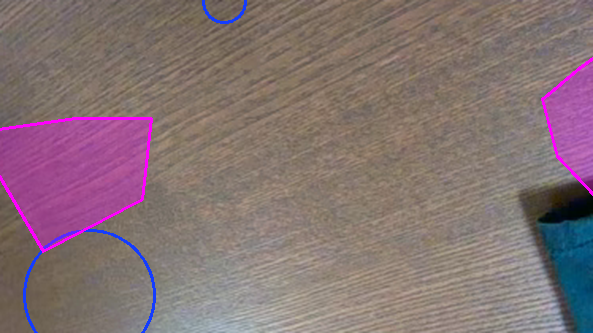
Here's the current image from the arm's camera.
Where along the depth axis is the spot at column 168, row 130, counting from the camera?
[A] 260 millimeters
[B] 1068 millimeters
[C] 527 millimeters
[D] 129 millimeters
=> A
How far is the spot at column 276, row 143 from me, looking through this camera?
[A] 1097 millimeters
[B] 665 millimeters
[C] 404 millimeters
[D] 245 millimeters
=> D
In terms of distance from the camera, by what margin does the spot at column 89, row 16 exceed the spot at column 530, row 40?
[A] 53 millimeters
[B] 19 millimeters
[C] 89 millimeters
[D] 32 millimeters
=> A
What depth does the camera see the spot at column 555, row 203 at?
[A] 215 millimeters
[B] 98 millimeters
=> A
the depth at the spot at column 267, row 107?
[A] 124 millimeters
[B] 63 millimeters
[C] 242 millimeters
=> C
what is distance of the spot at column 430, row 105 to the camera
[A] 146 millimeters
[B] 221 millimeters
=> B
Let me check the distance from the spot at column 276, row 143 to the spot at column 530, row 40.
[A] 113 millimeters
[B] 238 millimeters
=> A
